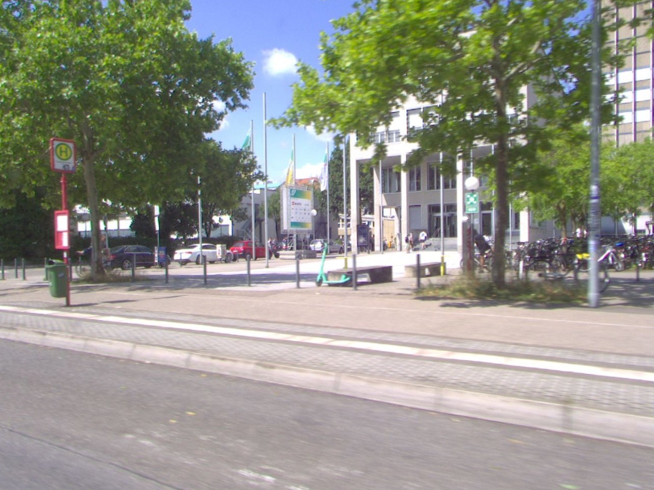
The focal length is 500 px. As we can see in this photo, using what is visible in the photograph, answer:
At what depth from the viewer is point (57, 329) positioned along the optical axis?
7.62 m

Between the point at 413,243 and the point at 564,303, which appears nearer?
the point at 564,303

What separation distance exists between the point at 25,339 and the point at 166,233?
45.5 m

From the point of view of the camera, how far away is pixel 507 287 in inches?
405

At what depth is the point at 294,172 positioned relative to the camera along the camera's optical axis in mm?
42084

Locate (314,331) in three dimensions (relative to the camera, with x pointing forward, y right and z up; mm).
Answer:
(6895, -169, -1140)

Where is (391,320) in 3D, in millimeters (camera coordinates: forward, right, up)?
(7668, 980, -1098)

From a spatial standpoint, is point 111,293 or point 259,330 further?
point 111,293

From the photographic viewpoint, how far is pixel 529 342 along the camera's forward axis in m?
5.93

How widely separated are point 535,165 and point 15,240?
40224mm

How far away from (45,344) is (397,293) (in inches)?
271

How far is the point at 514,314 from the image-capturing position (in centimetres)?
781

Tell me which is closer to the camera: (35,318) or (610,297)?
(35,318)

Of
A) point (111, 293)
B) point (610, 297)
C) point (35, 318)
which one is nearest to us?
point (35, 318)

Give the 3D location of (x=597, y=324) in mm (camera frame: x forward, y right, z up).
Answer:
(6999, 3754, -1061)

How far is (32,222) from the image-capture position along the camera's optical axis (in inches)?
1496

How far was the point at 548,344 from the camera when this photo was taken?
19.2 ft

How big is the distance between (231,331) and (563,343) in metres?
4.26

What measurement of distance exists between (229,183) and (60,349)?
1176cm

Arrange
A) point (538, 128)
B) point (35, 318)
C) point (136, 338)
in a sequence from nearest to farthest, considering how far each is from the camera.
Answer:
point (136, 338)
point (35, 318)
point (538, 128)

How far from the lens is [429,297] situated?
1023 cm

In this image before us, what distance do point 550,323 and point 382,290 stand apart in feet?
17.0

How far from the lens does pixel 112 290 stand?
13.0m
